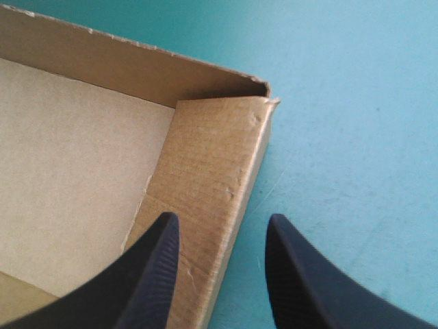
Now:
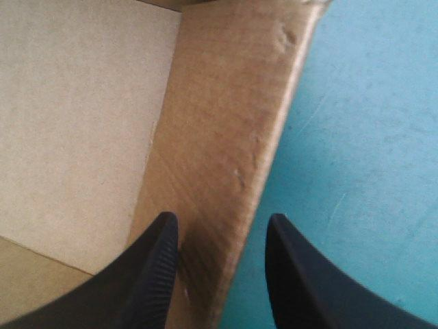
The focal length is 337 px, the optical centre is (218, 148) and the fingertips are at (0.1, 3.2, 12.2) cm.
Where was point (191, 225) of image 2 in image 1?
[191, 229]
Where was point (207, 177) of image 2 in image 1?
[204, 198]
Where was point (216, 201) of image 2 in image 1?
[212, 210]
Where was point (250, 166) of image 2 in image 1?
[237, 185]
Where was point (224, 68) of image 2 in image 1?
[216, 135]
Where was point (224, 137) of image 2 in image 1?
[218, 172]
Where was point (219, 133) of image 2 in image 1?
[213, 171]
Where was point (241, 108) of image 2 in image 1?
[229, 155]
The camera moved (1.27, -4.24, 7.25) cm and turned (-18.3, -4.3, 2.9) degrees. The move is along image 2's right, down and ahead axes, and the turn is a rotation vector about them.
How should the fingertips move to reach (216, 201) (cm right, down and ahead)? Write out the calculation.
Match in image 1: (212, 210)
Lens distortion: small
Corrected for the turn = (212, 210) rotated by (18.3, 4.3, -2.9) degrees = (238, 101)
Parallax in y = 101 - 201 = -100 px
Pixels from centre = 101 - 148 = -47 px
Depth = (focal length * move down - pixels from centre * move ahead) / parallax = (337 * (-4.24) - (-47) * 7.25) / (-100) = (-1428.88 - (-340.75)) / (-100) = -1088.13 / (-100) = 10.9 cm
Right of the camera = (x - centre x) * depth / focal length = (216 - 218) * 10.9 / 337 = -0.1 cm
Down from the camera = (y - centre y) * depth / focal length = (201 - 148) * 10.9 / 337 = 1.7 cm
Offset = (right, down, depth) - fingertips = (-0.1, 1.7, 10.9) - (0.1, 3.2, 12.2) = (-0.2, -1.5, -1.3) cm
Between the fingers? no
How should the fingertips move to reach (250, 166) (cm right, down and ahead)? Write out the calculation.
Match in image 1: (237, 185)
Lens distortion: small
Corrected for the turn = (237, 185) rotated by (18.3, 4.3, -2.9) degrees = (262, 74)
Parallax in y = 74 - 166 = -92 px
Pixels from centre = 74 - 148 = -74 px
Depth = (focal length * move down - pixels from centre * move ahead) / parallax = (337 * (-4.24) - (-74) * 7.25) / (-92) = (-1428.88 - (-536.5)) / (-92) = -892.38 / (-92) = 9.7 cm
Right of the camera = (x - centre x) * depth / focal length = (250 - 218) * 9.7 / 337 = 0.9 cm
Down from the camera = (y - centre y) * depth / focal length = (166 - 148) * 9.7 / 337 = 0.5 cm
Offset = (right, down, depth) - fingertips = (0.9, 0.5, 9.7) - (0.1, 3.2, 12.2) = (0.8, -2.7, -2.5) cm
Between the fingers? no
